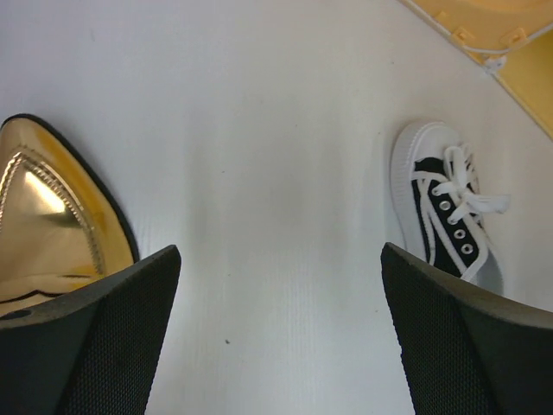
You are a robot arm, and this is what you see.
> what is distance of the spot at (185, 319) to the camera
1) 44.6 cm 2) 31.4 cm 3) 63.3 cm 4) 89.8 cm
2) 31.4 cm
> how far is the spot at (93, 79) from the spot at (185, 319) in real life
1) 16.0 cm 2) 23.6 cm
2) 23.6 cm
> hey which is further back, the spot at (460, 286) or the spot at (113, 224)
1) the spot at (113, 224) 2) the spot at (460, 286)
1) the spot at (113, 224)
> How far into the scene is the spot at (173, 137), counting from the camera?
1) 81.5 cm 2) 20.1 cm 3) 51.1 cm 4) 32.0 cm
4) 32.0 cm
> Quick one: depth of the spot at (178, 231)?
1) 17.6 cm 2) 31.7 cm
2) 31.7 cm
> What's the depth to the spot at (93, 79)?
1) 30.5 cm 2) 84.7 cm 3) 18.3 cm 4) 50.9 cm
1) 30.5 cm
